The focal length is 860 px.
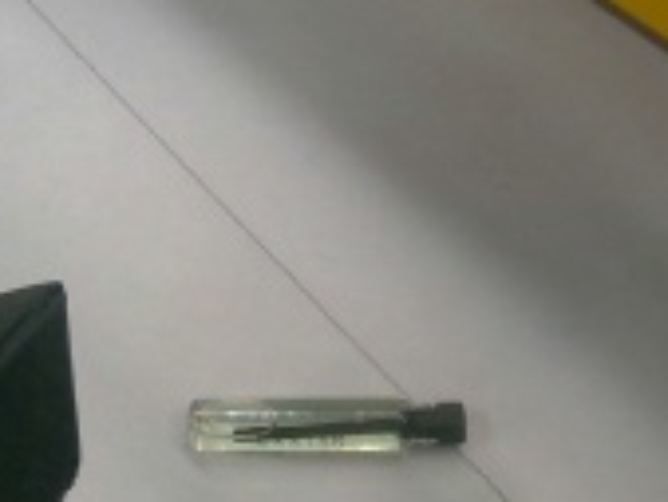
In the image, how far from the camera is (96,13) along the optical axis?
22.9 centimetres

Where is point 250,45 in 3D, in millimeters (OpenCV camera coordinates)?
(-21, -52, 221)

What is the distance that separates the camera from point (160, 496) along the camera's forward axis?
161 mm

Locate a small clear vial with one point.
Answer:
(330, 424)

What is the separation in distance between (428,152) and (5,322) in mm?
130

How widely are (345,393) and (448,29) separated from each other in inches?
4.01

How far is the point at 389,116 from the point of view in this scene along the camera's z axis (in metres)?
0.207

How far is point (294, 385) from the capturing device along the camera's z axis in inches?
6.76

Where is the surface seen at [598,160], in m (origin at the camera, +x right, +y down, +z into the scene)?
(0.061, -0.021, 0.198)

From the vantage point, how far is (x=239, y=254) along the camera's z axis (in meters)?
0.188

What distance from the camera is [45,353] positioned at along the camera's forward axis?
0.089 m

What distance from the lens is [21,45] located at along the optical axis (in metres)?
0.224

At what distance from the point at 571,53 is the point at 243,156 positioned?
85 millimetres

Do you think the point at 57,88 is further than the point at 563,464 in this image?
Yes

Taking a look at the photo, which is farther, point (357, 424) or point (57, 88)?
point (57, 88)

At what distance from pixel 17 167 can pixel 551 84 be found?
129 millimetres

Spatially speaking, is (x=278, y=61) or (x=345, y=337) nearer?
(x=345, y=337)

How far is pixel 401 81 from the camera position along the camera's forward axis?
8.36 inches
